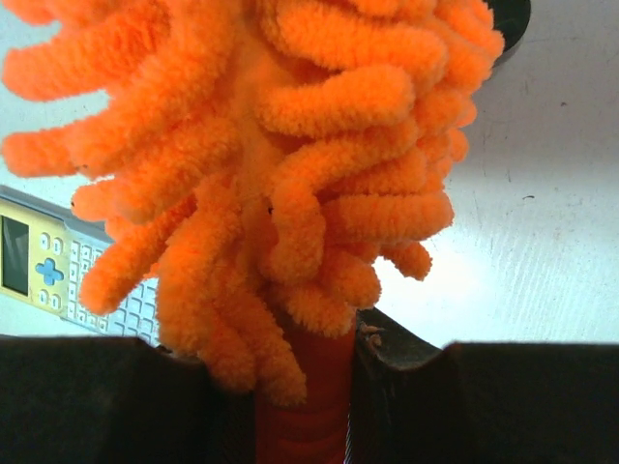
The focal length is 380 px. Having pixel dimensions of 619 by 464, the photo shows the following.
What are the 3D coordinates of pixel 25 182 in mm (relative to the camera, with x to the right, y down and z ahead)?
(-200, -38, 268)

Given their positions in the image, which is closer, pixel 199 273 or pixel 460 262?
pixel 199 273

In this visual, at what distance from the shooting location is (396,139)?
68 millimetres

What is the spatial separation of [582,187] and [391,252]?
167 millimetres

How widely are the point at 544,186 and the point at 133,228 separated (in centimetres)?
20.8

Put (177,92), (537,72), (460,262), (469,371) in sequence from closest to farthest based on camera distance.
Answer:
1. (469,371)
2. (177,92)
3. (537,72)
4. (460,262)

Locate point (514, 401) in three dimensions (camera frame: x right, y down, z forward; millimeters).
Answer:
(17, 14, 32)

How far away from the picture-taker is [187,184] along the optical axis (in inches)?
2.58

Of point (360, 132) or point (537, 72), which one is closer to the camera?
point (360, 132)

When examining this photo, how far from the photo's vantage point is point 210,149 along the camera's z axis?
0.215ft

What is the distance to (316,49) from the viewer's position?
0.06 m

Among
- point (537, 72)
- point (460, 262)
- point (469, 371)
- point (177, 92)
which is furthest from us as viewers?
point (460, 262)

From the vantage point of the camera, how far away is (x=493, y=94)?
7.66 inches

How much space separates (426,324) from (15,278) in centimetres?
29.5

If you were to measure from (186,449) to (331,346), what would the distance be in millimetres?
37

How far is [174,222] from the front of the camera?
0.247 ft

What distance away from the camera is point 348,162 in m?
0.07

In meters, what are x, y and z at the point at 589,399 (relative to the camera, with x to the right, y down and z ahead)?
(0.023, 0.014, 0.032)

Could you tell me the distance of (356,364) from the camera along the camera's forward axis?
0.08m

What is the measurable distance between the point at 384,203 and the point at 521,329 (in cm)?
20.4

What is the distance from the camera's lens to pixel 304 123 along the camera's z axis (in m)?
0.07

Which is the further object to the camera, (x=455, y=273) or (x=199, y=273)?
(x=455, y=273)

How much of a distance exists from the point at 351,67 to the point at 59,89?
1.88 inches
